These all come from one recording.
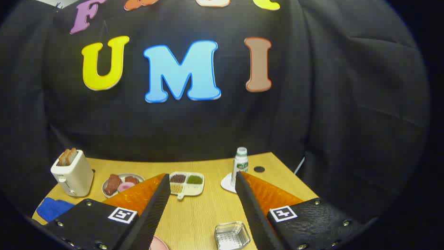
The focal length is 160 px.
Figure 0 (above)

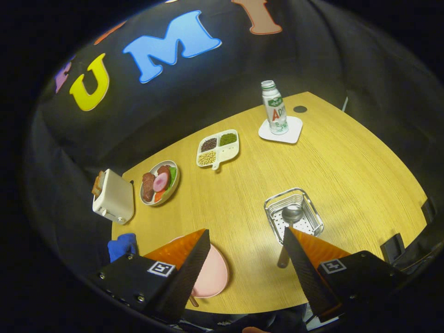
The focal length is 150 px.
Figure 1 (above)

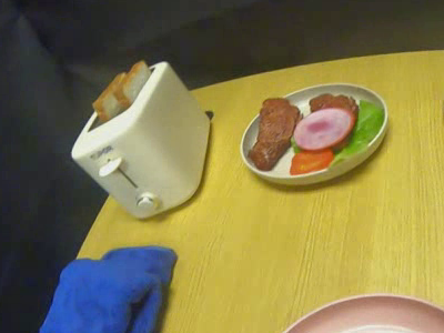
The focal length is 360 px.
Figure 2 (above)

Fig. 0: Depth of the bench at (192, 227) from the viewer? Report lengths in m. 0.347 m
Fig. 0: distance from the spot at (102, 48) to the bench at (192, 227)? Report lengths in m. 0.903 m
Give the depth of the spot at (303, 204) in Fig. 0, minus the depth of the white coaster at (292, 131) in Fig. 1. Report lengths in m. -0.339 m
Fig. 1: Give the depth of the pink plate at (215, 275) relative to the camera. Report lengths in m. 0.235 m
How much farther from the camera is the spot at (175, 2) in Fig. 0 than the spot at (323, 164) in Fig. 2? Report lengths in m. 0.124 m
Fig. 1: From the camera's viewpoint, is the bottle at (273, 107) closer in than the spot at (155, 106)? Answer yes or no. Yes
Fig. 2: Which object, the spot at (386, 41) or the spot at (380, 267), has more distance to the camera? The spot at (386, 41)
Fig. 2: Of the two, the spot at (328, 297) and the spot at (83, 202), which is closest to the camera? The spot at (328, 297)
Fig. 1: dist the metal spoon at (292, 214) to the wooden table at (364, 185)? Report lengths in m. 0.187 m
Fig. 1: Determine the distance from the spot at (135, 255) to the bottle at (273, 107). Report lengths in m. 0.425 m
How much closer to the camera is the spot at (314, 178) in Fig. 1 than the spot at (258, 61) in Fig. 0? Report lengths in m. 0.390 m
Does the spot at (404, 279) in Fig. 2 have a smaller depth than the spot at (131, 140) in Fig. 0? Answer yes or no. Yes
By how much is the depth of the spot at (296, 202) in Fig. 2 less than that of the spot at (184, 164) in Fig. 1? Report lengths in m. 0.161 m
